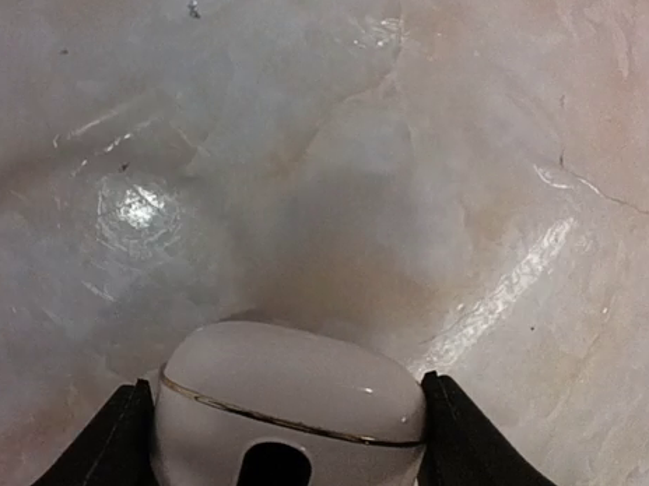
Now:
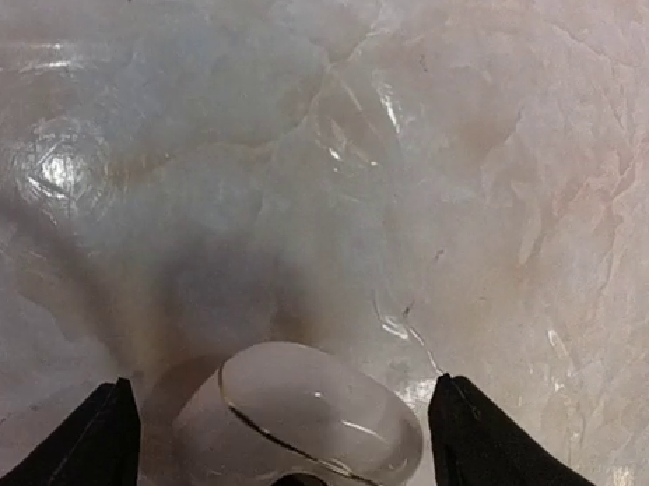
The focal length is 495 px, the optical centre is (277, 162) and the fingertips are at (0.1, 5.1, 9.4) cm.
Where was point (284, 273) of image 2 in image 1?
[457, 178]
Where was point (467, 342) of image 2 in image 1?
[617, 161]
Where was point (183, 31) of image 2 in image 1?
[261, 19]
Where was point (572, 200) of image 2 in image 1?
[637, 2]
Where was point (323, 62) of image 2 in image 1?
out of view
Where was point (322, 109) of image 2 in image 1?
[412, 25]
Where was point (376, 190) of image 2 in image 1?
[490, 71]
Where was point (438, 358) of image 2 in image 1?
[601, 187]
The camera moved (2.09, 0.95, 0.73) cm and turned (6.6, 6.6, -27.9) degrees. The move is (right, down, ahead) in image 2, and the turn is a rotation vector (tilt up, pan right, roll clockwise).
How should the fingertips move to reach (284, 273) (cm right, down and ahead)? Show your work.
Same point in image 1: (457, 178)
Lens distortion: small
Corrected for the turn = (457, 178) rotated by (-6.6, -6.6, 27.9) degrees = (358, 300)
Shift in x = 358 - 284 = 74 px
Pixels from centre = 358 - 277 = 81 px
Depth = (focal length * move right - pixels from centre * move ahead) / shift = (495 * 2.09 - 81 * 0.73) / 74 = (1034.55 - 59.13) / 74 = 975.42 / 74 = 13.2 cm
Right of the camera = (x - centre x) * depth / focal length = (284 - 277) * 13.2 / 495 = 0.2 cm
Down from the camera = (y - centre y) * depth / focal length = (273 - 162) * 13.2 / 495 = 3.0 cm
From the fingertips = (right, down, depth) - fingertips = (0.2, 3.0, 13.2) - (0.1, 5.1, 9.4) = (0.1, -2.1, 3.8) cm
Between the fingers? no
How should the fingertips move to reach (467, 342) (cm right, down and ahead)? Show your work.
Same point in image 1: (617, 161)
Lens distortion: too large to triangulate
Depth by eye: about 13.2 cm
Right of the camera: about 5.6 cm
Down from the camera: about 5.3 cm
From the fingertips = (right, down, depth) - fingertips = (5.6, 5.3, 13.2) - (0.1, 5.1, 9.4) = (5.5, 0.2, 3.8) cm
Between the fingers? no
